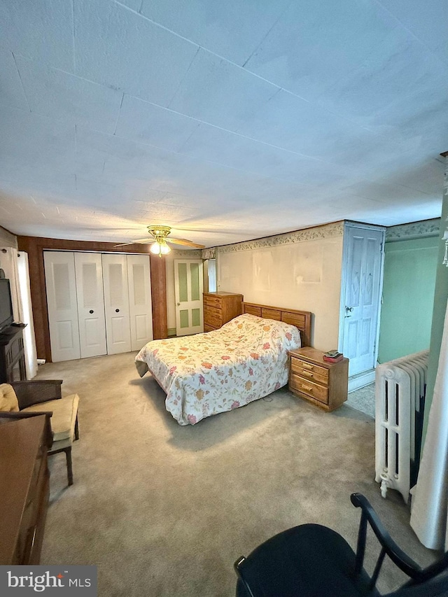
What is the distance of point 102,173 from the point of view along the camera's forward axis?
1562 mm

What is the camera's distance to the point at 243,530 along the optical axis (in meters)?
1.58

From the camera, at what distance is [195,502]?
1781mm

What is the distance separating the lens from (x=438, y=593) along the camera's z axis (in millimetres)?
558

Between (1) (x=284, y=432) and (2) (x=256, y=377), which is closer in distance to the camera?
(1) (x=284, y=432)

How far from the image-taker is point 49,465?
2168mm

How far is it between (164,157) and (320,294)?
283 centimetres

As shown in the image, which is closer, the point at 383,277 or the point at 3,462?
the point at 3,462

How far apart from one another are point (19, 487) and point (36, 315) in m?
4.09

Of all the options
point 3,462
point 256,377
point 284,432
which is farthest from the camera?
point 256,377

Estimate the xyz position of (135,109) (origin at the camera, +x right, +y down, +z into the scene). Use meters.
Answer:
(-0.35, -0.74, 0.96)

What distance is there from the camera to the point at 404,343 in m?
3.67

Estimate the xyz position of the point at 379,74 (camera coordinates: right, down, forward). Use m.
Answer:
(0.50, -0.73, 0.80)

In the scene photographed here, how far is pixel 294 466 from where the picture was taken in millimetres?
2113

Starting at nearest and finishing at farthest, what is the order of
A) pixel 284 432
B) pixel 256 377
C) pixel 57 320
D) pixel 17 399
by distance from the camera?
pixel 17 399 → pixel 284 432 → pixel 256 377 → pixel 57 320

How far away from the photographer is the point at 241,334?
4117mm

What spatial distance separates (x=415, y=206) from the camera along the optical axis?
2428 mm

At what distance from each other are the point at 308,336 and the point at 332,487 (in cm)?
202

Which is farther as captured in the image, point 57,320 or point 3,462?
point 57,320

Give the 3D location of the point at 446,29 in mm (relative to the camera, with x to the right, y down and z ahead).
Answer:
(600, -725, 661)

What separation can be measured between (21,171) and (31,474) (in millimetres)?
1712

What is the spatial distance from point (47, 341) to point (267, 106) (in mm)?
5190

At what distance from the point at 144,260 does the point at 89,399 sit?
299cm
